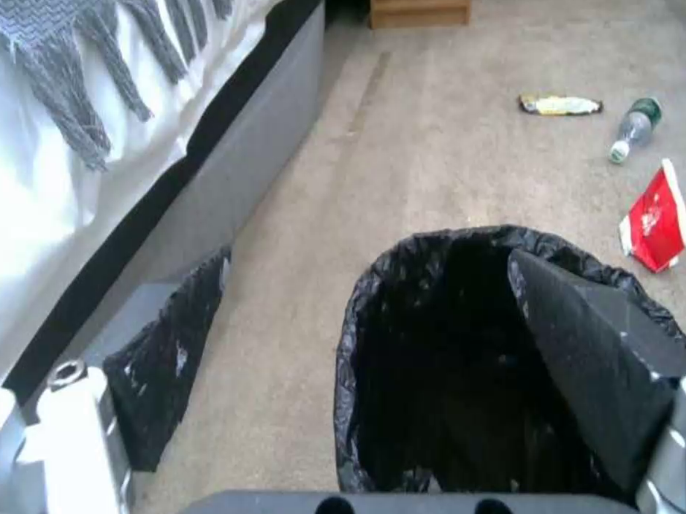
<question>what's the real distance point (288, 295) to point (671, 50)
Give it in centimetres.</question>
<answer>Approximately 124.5 cm</answer>
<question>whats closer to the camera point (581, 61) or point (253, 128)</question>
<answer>Point (253, 128)</answer>
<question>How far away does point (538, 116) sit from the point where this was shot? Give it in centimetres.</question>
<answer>Approximately 92.8 cm</answer>
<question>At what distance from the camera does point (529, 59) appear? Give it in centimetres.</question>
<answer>Approximately 113.1 cm</answer>
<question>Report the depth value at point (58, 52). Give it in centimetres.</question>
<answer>Approximately 32.3 cm</answer>
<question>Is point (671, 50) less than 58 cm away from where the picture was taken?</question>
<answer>No</answer>
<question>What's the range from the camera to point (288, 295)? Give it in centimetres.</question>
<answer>Approximately 67.8 cm</answer>
